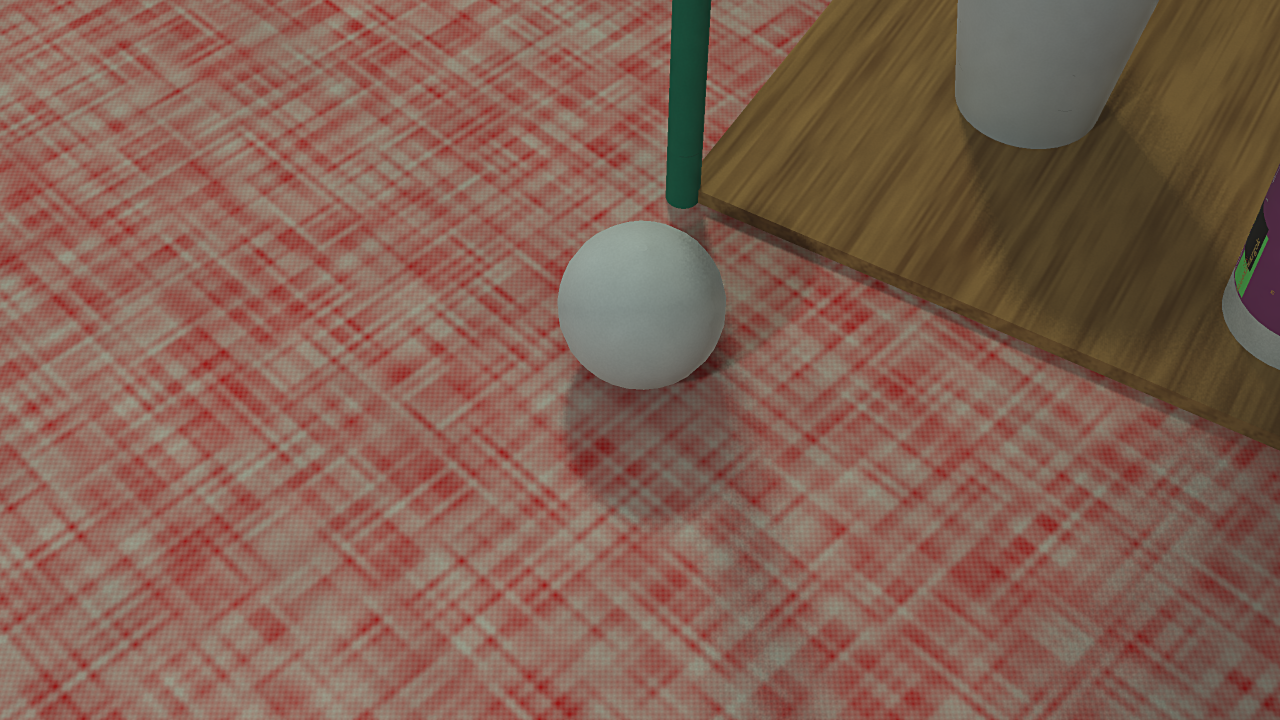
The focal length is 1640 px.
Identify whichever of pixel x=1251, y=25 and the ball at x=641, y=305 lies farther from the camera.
Pixel x=1251, y=25, I'd say.
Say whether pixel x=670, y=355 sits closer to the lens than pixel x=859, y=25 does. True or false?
true
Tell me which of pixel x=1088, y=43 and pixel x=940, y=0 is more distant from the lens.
Pixel x=940, y=0 sits farther back.
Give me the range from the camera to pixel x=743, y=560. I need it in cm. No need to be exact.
Somewhere near 52 cm.
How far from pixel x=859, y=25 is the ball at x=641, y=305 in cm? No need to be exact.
About 22 cm.
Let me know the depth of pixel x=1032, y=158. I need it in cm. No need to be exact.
63 cm from the camera.
